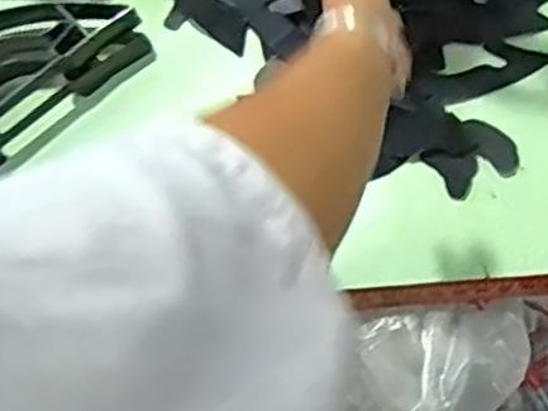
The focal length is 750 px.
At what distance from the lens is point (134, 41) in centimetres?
96.1

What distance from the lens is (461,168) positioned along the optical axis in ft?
2.748

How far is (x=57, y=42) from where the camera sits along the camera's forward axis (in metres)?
0.930

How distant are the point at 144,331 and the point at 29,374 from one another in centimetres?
3.6

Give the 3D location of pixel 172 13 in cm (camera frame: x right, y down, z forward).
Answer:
(-11.1, -24.1, 100.8)

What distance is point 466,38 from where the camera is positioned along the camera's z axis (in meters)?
0.919

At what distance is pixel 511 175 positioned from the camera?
0.824 metres

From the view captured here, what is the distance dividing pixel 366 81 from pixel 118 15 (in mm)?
522

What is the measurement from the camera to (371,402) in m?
0.832

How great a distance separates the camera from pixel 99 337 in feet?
0.727

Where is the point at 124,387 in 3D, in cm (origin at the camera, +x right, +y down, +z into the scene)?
(-3.4, 4.6, 21.5)

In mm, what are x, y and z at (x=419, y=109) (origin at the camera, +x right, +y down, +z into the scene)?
(172, -114, 873)

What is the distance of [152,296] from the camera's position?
9.53 inches

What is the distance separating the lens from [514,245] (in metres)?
0.786

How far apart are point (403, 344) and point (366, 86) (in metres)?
0.409

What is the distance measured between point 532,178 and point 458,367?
227 mm
